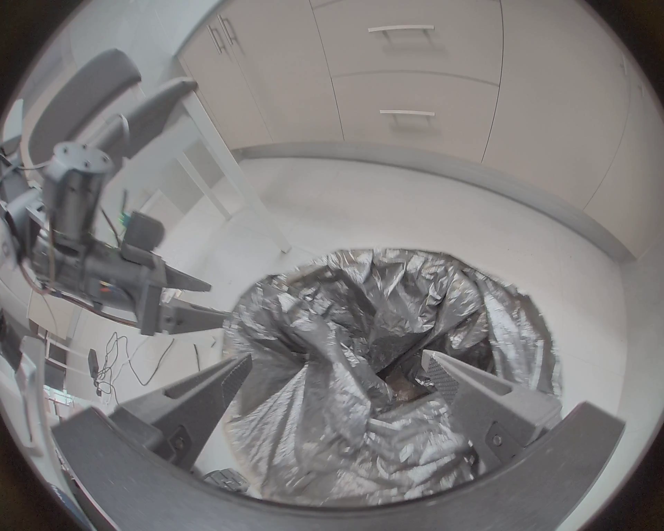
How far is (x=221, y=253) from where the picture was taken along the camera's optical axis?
0.576 metres

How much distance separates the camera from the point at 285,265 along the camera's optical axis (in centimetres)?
48.3

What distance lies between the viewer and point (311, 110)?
0.505 m

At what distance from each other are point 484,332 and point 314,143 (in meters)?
0.858

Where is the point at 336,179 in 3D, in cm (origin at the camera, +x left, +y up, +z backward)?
(-1.6, 32.2, -63.9)

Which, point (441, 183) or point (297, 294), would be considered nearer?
point (297, 294)

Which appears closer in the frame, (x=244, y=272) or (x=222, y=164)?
(x=222, y=164)

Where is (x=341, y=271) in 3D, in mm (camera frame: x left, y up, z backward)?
(-7, -5, -143)

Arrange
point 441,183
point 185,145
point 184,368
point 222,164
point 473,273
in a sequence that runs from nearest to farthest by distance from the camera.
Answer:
point 473,273
point 222,164
point 184,368
point 441,183
point 185,145

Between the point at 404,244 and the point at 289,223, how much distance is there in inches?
14.08

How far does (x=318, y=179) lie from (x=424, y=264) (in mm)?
649

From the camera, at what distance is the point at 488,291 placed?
100 mm

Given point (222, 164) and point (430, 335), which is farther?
point (222, 164)

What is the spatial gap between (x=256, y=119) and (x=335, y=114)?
0.405m

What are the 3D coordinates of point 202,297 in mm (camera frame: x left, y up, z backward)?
(415, -104, -488)

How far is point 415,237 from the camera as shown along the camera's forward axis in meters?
0.436

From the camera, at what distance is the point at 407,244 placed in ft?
1.412

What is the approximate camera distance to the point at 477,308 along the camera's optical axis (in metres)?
0.101

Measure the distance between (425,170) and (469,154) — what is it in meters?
0.190

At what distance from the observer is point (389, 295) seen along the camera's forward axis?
0.410 feet

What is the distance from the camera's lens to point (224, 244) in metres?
0.599

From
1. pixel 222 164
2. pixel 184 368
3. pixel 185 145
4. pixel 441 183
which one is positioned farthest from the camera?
pixel 185 145

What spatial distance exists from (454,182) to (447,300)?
0.601 metres
